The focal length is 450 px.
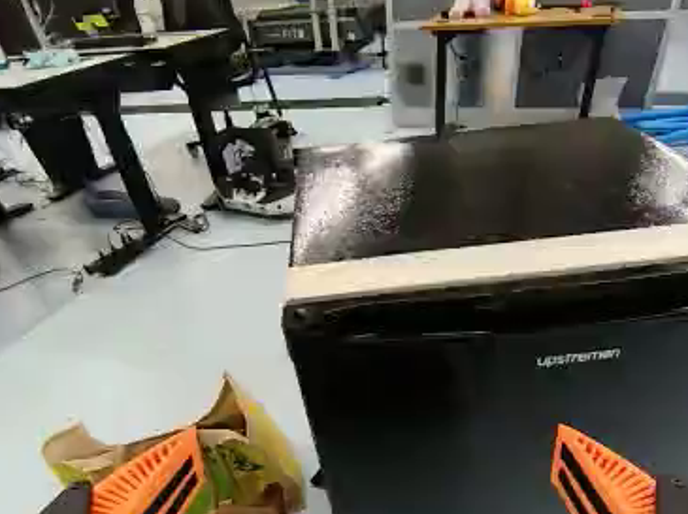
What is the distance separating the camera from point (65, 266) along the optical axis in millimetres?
2180

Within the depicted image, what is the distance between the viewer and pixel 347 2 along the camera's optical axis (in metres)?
5.127

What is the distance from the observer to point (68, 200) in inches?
116.11

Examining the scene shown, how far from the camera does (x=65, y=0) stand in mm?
2034

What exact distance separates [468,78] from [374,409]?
314.1cm

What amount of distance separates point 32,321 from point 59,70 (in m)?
0.914

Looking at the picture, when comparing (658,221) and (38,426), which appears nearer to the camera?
(658,221)

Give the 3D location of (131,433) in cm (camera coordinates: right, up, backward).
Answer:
(-60.1, -50.1, -123.4)

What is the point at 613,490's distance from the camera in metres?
0.120

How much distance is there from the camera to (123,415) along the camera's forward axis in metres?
1.302

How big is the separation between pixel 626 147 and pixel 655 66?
2.796m

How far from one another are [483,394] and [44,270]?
2363 millimetres

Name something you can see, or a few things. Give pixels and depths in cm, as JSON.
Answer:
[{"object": "pale strip", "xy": [526, 264], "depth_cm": 35.4}, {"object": "tabletop", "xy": [95, 59], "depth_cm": 178.8}]

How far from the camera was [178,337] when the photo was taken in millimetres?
1606

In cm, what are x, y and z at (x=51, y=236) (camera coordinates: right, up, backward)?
(-152.1, 9.0, -250.1)

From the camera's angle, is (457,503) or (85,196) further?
(85,196)

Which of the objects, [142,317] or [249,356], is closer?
[249,356]

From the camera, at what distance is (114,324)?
1725 millimetres
